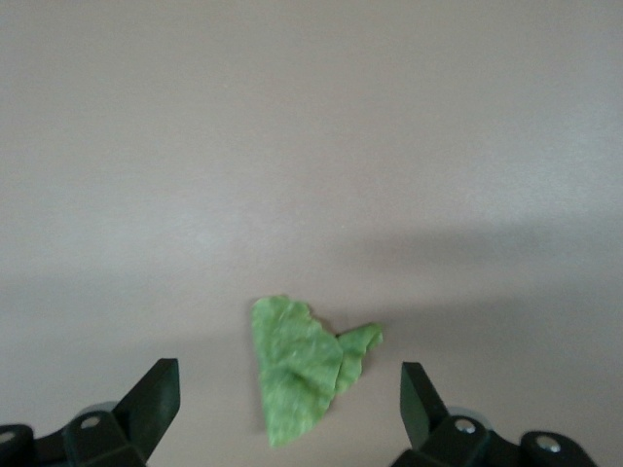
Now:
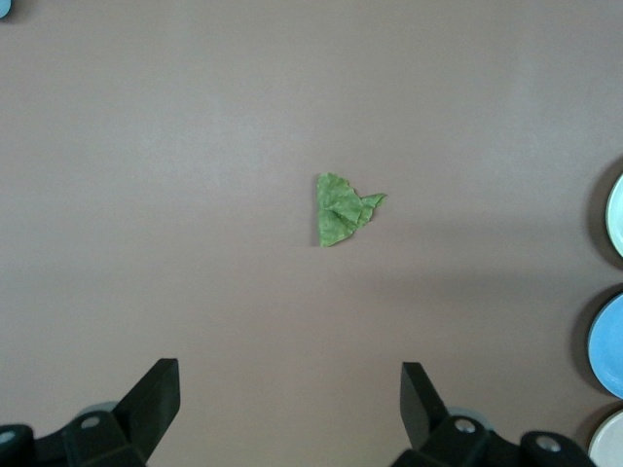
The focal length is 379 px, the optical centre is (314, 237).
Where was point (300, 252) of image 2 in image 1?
[235, 449]
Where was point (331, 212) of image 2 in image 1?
[283, 372]
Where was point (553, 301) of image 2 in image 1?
out of view
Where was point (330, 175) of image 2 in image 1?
[274, 301]
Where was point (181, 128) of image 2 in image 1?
[3, 242]
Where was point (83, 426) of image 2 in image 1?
on the gripper
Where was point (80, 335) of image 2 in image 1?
out of view
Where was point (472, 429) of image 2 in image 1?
on the gripper
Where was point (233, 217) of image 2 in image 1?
[106, 393]
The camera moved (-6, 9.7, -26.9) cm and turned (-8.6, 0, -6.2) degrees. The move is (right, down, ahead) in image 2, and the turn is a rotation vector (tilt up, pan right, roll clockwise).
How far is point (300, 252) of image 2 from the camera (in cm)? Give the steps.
Match in image 1: (235, 449)
Lens distortion: small
Corrected for the turn = (235, 449) rotated by (8.6, 0, 6.2) degrees = (222, 371)
Parallax in y = 371 - 252 = 119 px
Pixels from centre = 371 - 237 = 134 px
Depth = (focal length * move down - pixels from centre * move ahead) / parallax = (379 * 9.7 - 134 * (-26.9)) / 119 = (3676.3 - (-3604.6)) / 119 = 7280.9 / 119 = 61.2 cm
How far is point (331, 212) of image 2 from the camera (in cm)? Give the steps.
Match in image 1: (283, 372)
Lens distortion: small
Corrected for the turn = (283, 372) rotated by (8.6, 0, 6.2) degrees = (273, 307)
Parallax in y = 307 - 212 = 95 px
Pixels from centre = 307 - 237 = 70 px
Depth = (focal length * move down - pixels from centre * move ahead) / parallax = (379 * 9.7 - 70 * (-26.9)) / 95 = (3676.3 - (-1883)) / 95 = 5559.3 / 95 = 58.5 cm
